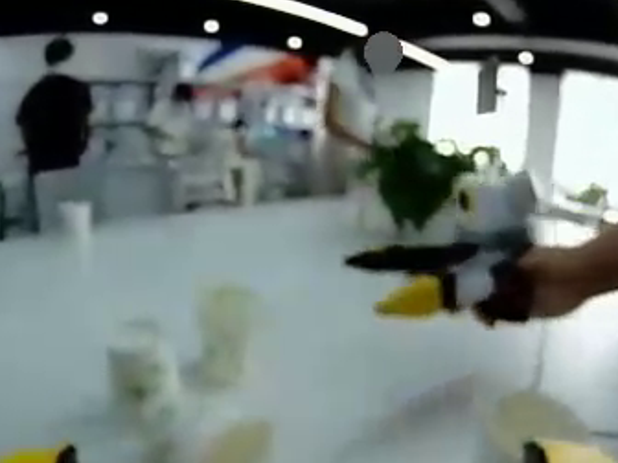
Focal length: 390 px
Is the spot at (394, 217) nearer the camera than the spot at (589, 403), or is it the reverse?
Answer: The spot at (589, 403).
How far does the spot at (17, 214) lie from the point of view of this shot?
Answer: Maybe 83.0 cm.
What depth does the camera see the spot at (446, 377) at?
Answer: Somewhere near 39.8 cm.
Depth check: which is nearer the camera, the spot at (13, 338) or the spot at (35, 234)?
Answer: The spot at (13, 338), it seems.
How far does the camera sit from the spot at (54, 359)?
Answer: 36.1 cm or so.
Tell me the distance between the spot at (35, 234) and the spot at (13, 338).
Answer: Approximately 60.8 cm.
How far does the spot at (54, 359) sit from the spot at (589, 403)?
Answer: Roughly 62.8 cm.
